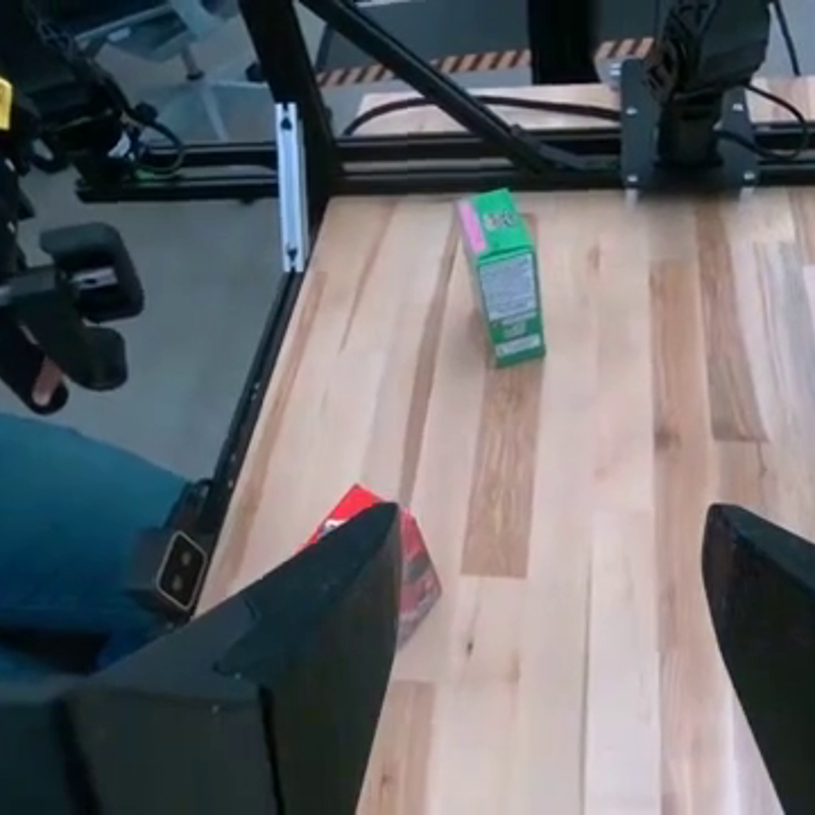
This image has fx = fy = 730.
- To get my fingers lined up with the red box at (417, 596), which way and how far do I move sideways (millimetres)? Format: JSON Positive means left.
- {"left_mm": 55}
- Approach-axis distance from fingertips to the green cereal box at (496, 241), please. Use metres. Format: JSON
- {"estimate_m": 0.441}
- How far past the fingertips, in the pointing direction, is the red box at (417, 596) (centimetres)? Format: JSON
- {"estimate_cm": 29.9}
